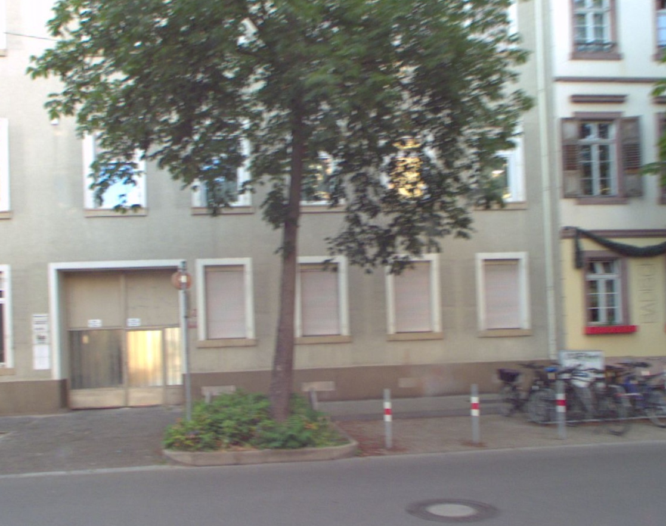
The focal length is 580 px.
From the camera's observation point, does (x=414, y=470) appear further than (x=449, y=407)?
No

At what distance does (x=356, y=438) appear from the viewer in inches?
389

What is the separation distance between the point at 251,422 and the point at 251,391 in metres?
3.40

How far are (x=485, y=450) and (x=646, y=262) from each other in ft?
35.6

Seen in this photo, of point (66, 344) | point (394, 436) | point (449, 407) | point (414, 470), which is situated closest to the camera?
point (414, 470)

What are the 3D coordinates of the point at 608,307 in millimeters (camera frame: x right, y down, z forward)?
(7687, 1328, 16983)

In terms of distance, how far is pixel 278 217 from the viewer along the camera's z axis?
9.37 meters

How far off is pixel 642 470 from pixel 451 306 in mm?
9215

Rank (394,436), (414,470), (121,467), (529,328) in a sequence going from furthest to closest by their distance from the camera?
(529,328), (394,436), (121,467), (414,470)

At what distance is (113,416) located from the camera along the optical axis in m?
13.3

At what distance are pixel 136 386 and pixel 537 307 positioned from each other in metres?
11.2

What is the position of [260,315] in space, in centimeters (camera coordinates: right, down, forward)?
(-197, 139, 1512)

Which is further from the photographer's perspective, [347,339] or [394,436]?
[347,339]

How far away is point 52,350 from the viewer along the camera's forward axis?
14.1 metres

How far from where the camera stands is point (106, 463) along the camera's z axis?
816 cm

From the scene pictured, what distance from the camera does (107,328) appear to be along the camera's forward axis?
590 inches

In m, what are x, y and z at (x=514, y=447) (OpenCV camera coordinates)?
(2.77, 2.83, 8.85)

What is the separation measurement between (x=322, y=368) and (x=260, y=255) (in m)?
3.37

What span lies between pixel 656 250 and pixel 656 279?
812mm

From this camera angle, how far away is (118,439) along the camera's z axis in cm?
1033

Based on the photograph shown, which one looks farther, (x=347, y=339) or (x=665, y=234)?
(x=665, y=234)

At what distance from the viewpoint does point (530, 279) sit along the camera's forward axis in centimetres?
1634

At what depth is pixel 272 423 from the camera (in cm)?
860
